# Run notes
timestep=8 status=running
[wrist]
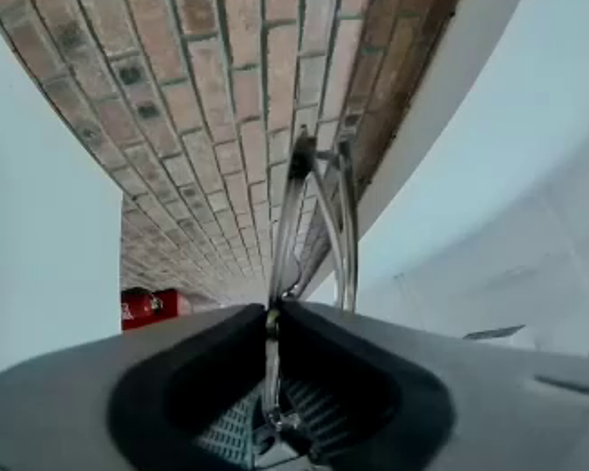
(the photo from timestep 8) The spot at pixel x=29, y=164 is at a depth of 27.1 centimetres.
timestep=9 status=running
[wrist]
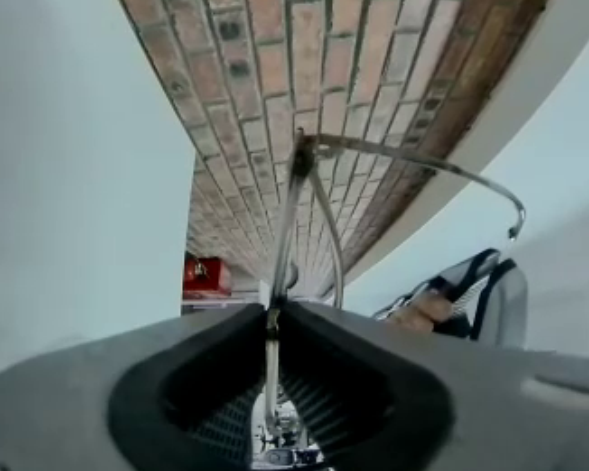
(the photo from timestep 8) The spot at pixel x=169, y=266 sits 118.8 centimetres from the camera.
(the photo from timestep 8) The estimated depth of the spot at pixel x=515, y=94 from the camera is 39.2 centimetres.
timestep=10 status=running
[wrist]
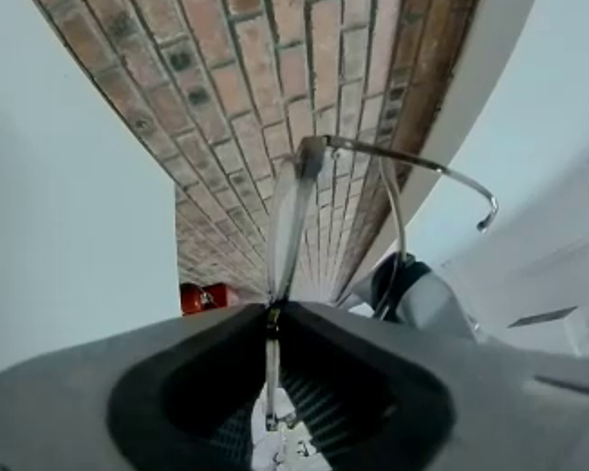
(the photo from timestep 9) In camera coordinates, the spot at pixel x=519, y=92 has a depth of 40.1 centimetres.
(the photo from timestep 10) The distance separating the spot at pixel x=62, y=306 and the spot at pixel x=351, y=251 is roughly 165.2 centimetres.
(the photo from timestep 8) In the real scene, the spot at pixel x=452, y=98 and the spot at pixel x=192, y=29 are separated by 44.8 centimetres, point to point.
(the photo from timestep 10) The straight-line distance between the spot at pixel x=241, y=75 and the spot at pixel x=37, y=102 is 31.0 centimetres.
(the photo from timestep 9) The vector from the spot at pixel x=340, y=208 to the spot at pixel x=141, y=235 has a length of 84.5 centimetres.
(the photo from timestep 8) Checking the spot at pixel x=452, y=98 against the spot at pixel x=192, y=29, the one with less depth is the spot at pixel x=192, y=29.
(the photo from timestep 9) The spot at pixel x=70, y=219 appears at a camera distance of 24.1 centimetres.
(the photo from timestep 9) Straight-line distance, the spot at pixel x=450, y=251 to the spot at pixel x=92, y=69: 138.8 centimetres.
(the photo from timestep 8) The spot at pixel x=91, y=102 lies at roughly 33.2 centimetres from the camera.
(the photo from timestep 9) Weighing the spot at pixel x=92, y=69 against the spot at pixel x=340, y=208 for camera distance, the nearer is the spot at pixel x=92, y=69.
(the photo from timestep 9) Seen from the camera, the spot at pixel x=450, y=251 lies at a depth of 119.2 centimetres.
